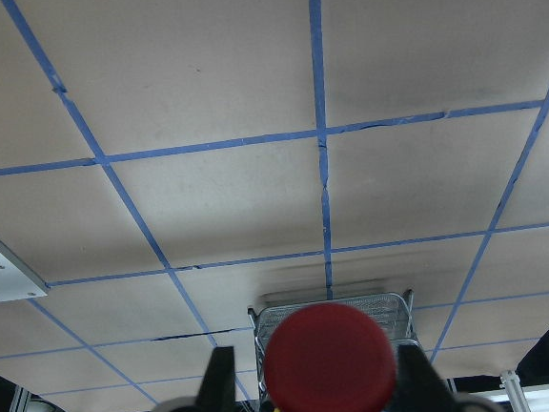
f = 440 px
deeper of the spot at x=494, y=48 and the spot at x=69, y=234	spot at x=69, y=234
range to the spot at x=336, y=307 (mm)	137
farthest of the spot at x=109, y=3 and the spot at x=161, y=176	spot at x=161, y=176
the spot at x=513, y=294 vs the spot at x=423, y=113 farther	spot at x=513, y=294
